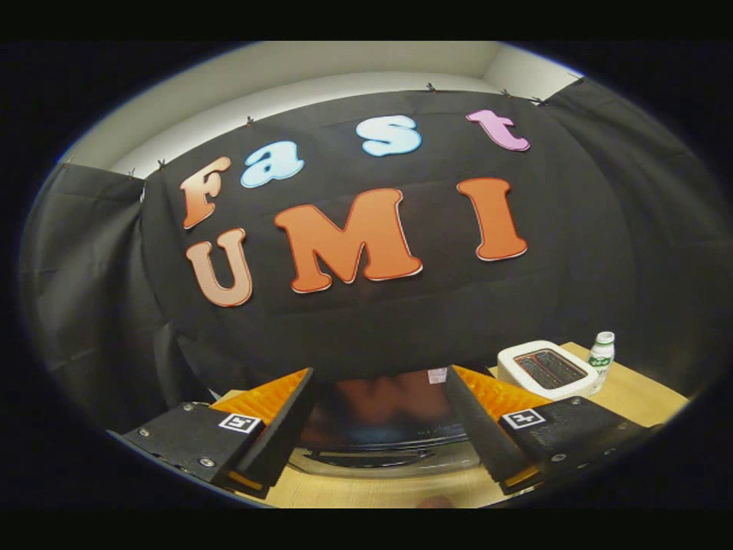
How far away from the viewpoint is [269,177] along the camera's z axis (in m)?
0.880

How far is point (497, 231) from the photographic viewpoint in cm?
77.8

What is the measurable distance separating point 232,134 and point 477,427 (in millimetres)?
1392

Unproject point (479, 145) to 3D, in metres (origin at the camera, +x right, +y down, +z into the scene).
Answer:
(0.423, -0.581, 0.773)

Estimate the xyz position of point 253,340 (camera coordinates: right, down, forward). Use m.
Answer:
(-0.465, 0.298, 0.913)

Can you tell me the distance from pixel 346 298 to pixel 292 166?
0.621 m

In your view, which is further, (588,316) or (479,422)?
(588,316)

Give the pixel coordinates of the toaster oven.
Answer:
[382,419]

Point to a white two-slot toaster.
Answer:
[548, 368]

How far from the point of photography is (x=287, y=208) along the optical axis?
2.858ft

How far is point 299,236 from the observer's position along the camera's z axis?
865 millimetres

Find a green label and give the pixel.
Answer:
(602, 357)

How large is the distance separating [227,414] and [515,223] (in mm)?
955

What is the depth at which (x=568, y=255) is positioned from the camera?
74.1cm

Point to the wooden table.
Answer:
(642, 401)

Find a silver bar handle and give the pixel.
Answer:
(374, 460)

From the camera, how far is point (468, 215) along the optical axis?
0.789 metres

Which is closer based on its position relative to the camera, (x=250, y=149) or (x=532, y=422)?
(x=532, y=422)

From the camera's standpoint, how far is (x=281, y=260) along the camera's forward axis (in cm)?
88.1

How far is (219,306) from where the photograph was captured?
3.042 ft

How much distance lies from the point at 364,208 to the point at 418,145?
1.156ft
